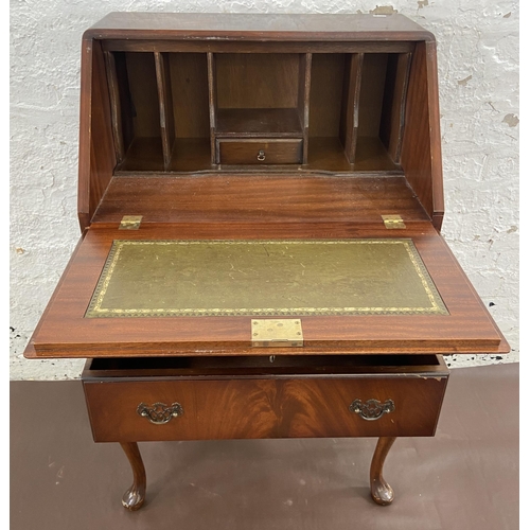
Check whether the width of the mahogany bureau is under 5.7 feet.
Yep.
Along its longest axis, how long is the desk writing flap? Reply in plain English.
I'd guess 2.4 feet.
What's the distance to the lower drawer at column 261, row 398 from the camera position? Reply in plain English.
Somewhere near 5.1 feet.
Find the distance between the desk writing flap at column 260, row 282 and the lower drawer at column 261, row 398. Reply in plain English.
I'd say 0.7 feet.
